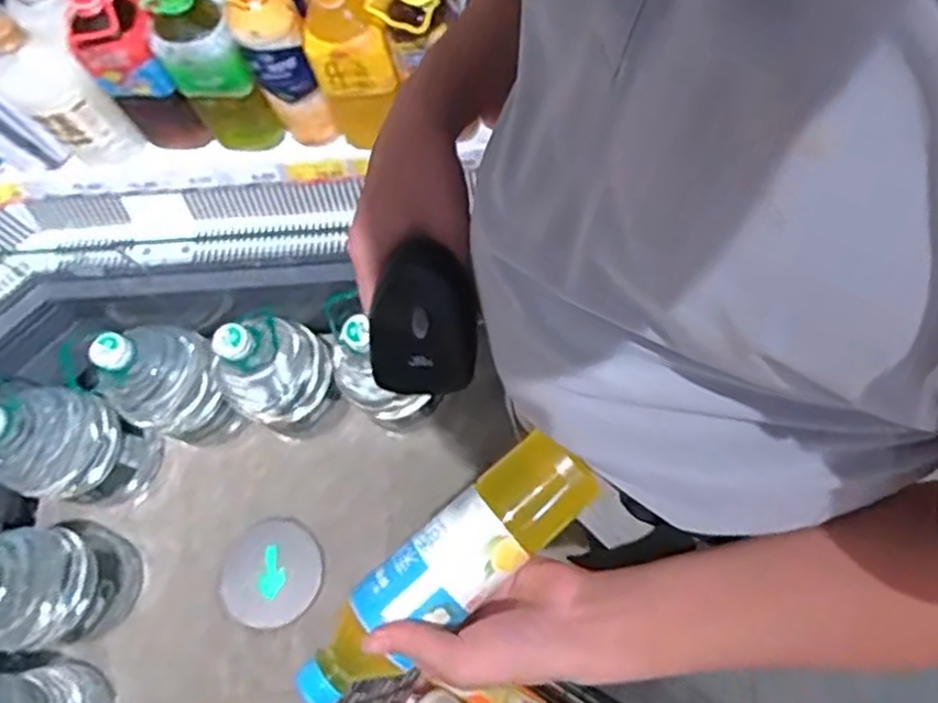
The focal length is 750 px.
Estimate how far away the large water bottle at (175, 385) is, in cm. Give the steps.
Opposite edges: (89, 344), (241, 430)
True size: about 31.1 cm
Apparent size = sqrt((241 - 89)^2 + (430 - 344)^2) = 175 px
Depth = focal length * true size / apparent size = 750 * 31.1 / 175 = 133.3 cm
